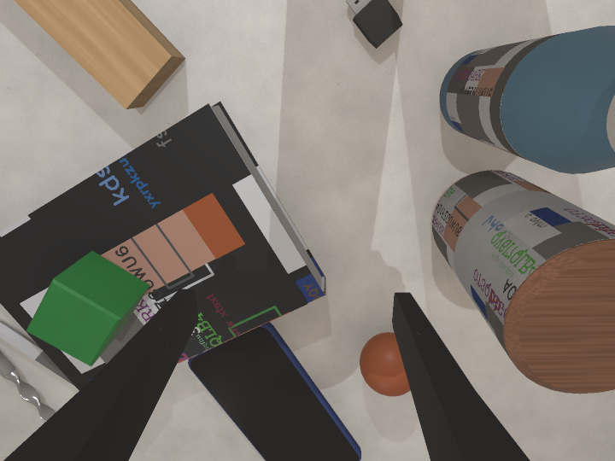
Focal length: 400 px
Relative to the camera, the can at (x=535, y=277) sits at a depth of 14.3 centimeters.
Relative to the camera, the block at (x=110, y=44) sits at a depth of 21.3 centimeters.
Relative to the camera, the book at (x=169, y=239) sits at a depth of 24.7 centimeters.
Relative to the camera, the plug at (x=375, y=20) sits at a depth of 21.6 centimeters.
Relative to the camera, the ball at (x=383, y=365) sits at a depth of 25.8 centimeters.
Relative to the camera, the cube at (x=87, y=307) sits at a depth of 21.9 centimeters.
